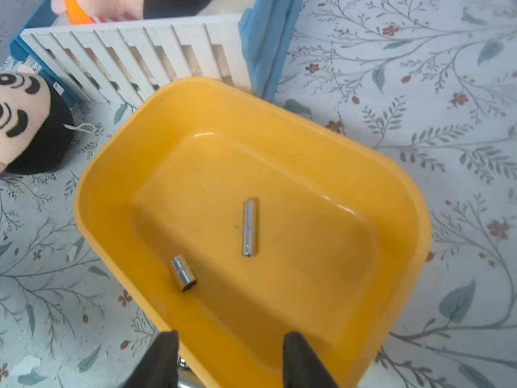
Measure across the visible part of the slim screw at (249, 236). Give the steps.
True size: about 4.8 cm
Edges: (249, 257), (251, 199)
Size in the image = sqrt((251 - 249)^2 + (257 - 199)^2) = 58 px
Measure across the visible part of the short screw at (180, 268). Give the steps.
True size: about 2.8 cm
Edges: (175, 257), (190, 288)
Size in the image = sqrt((190 - 175)^2 + (288 - 257)^2) = 34 px
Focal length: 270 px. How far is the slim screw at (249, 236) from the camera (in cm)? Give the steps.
Distance from the camera = focal length * true size / size in the image = 270 * 4.8 / 58 = 22.3 cm
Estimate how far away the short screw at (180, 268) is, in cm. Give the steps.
Distance from the camera = focal length * true size / size in the image = 270 * 2.8 / 34 = 22.2 cm
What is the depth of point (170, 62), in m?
0.282
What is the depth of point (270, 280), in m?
0.223
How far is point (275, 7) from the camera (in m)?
0.269
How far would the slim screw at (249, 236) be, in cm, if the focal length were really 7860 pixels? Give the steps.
Distance from the camera = focal length * true size / size in the image = 7860 * 4.8 / 58 = 650.5 cm
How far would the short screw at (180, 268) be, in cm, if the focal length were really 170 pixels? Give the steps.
Distance from the camera = focal length * true size / size in the image = 170 * 2.8 / 34 = 14.0 cm
